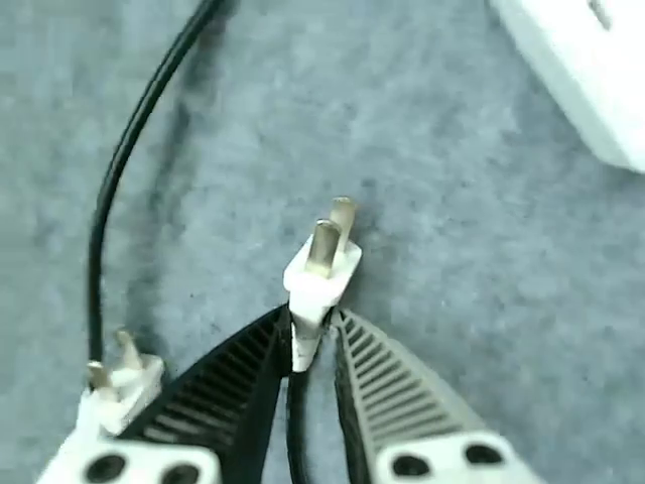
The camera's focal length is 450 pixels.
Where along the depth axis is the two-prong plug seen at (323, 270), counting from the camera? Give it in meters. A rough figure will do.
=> Its depth is about 0.11 m.
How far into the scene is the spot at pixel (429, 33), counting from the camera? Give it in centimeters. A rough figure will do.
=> Roughly 9 cm from the viewpoint.
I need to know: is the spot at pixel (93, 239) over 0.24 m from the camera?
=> No
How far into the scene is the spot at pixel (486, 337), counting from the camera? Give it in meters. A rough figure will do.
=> 0.11 m, roughly.
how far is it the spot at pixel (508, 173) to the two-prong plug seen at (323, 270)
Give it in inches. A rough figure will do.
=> Estimated: 2 in.
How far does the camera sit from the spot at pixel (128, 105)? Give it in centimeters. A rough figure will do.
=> Maybe 10 cm.
